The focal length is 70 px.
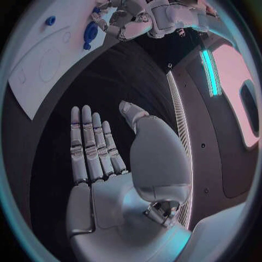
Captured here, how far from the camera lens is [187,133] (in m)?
1.555

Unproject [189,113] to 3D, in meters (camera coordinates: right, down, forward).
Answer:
(1.700, -0.383, 1.630)

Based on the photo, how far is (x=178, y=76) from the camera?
219.1 centimetres

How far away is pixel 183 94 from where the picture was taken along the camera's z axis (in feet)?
6.340

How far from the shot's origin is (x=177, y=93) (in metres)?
2.124

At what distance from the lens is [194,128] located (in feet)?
4.689

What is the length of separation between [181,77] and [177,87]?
406mm

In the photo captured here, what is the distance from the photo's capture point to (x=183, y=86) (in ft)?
6.459

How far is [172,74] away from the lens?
8.309ft

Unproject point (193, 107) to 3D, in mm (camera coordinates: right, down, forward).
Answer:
(1793, -514, 1544)

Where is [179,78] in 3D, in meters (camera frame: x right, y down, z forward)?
(1.925, -1.580, 2.132)

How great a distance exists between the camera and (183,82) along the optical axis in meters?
1.980

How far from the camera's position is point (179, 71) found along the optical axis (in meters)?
2.163
